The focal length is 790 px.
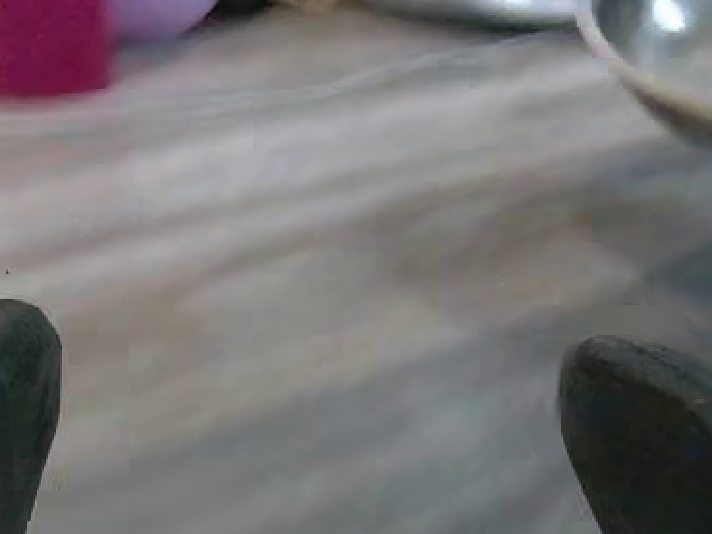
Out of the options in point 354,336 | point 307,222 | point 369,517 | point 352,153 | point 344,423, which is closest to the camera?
point 369,517

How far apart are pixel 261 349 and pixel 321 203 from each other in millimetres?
112

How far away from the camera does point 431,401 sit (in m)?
0.214

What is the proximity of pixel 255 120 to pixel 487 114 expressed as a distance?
125 mm

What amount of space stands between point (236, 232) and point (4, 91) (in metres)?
0.227

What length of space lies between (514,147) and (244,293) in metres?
0.191

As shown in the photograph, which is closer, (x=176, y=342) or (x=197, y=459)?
(x=197, y=459)

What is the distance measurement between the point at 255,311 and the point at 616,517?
16.9cm

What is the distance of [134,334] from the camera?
23.5cm

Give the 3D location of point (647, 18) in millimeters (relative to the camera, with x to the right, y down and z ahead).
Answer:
(99, -86, 288)

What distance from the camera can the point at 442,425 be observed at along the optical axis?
0.207 m

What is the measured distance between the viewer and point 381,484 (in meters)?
0.186

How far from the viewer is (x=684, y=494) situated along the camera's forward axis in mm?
80

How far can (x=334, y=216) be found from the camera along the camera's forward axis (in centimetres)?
31.6

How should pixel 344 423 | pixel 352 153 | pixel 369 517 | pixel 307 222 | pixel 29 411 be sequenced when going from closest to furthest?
1. pixel 29 411
2. pixel 369 517
3. pixel 344 423
4. pixel 307 222
5. pixel 352 153

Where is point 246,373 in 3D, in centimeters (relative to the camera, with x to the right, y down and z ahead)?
(-3.1, 3.0, 22.0)

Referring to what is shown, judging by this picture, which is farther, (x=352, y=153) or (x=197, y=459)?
(x=352, y=153)

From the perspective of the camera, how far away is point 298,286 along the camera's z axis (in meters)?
0.266

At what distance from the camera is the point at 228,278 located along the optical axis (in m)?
0.268

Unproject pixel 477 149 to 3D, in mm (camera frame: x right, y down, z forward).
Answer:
(58, -57, 394)

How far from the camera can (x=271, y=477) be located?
18.5cm

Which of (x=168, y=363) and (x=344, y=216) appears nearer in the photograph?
(x=168, y=363)
